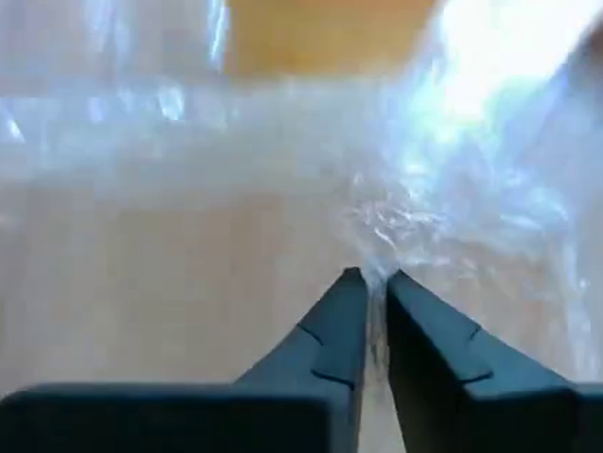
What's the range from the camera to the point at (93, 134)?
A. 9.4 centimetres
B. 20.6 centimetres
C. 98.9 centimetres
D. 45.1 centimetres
B
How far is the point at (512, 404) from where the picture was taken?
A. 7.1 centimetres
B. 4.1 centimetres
B
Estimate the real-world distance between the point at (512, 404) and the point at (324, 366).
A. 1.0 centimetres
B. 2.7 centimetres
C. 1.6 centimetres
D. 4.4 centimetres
B
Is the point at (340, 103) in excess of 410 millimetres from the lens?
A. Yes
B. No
B
